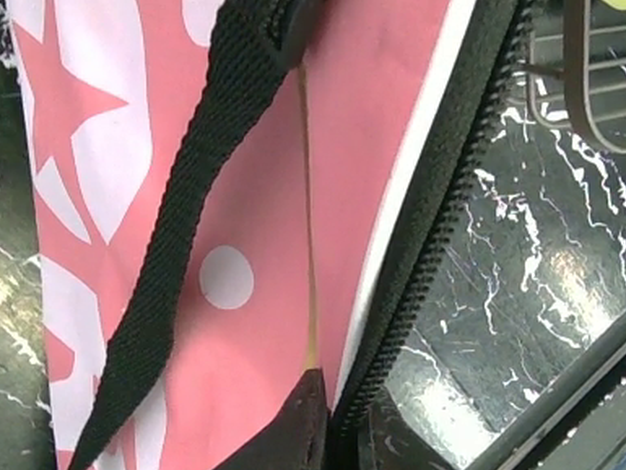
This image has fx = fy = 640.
Find the depth of the point at (116, 409).

Looks like 211 mm.

Distance of the point at (485, 402) relative to the point at (111, 225)?

About 244 mm, straight-line.

Report the depth value at the point at (485, 402).

Close to 365 mm.

Estimate the camera's range to the point at (486, 387).

I'd estimate 363 mm.

The point at (111, 225) is it farther from camera than the point at (291, 259)? Reply YES or NO.

YES

How far off is the point at (400, 122) from whoever took this picture?

Approximately 86 mm.

Camera-to-point at (298, 350) range?

Its depth is about 147 mm.

Distance from the point at (486, 387) to the point at (298, 350)?

It's about 250 mm.

